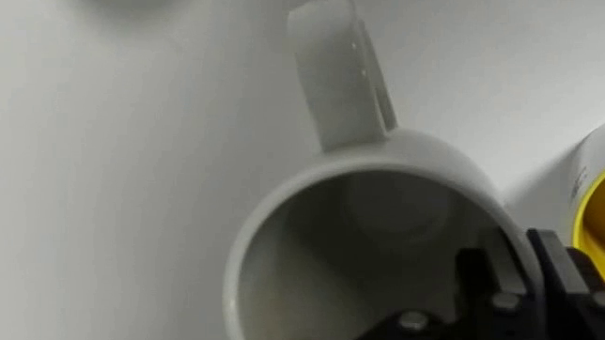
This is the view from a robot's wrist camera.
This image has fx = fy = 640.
The surface at (14, 73) sits 460mm from the camera.
The surface at (403, 238) sits 219mm from the camera.
The surface at (344, 95) sits 161mm from the camera.
The surface at (535, 73) sits 338mm from the camera.
The surface at (600, 124) sits 330mm from the camera.
The surface at (275, 311) sits 179mm from the camera.
The distance between the lens and the surface at (392, 215) is 217mm.
The real-world distance between the surface at (344, 95) and the surface at (535, 73) is approximately 214mm.
